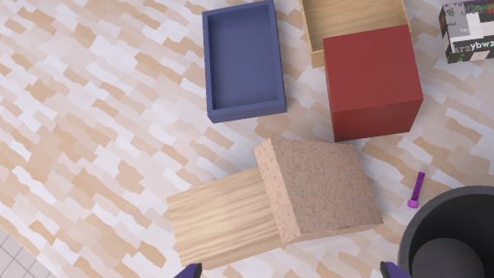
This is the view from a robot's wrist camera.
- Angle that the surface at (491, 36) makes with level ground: 0 degrees
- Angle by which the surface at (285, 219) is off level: 41 degrees
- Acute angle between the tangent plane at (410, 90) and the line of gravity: 90 degrees
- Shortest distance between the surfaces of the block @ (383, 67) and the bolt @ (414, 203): 0.034 m
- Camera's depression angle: 66 degrees
